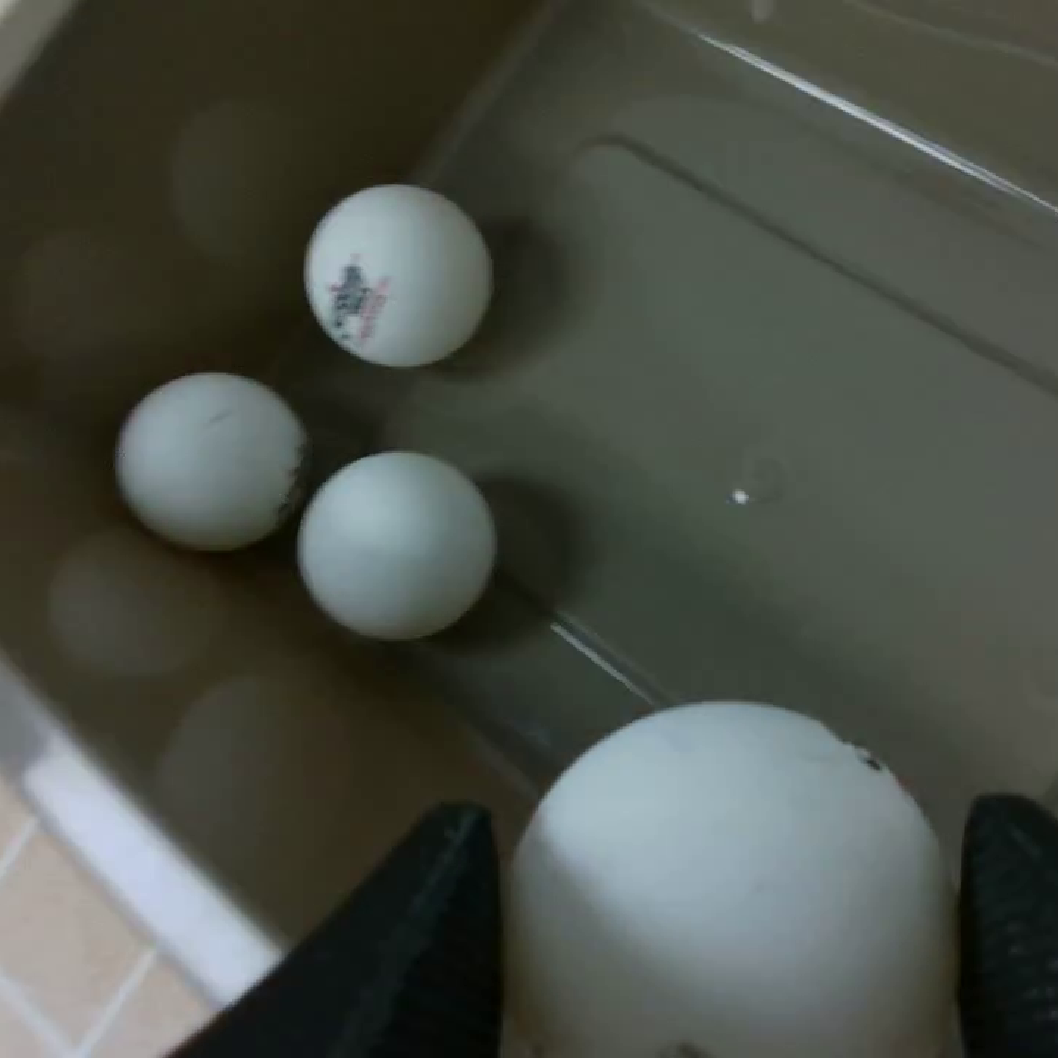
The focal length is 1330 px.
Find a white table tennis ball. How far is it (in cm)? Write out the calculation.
Position in the image: (731, 901)
Opposite edges: (512, 880), (948, 880)
Size in the image = 948 - 512 = 436 px
Real size ~ 3.4 cm
Distance = focal length * real size / size in the image = 1330 * 3.4 / 436 = 10.4 cm
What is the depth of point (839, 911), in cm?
9.7
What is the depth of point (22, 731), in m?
0.21
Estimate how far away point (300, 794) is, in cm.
22.5
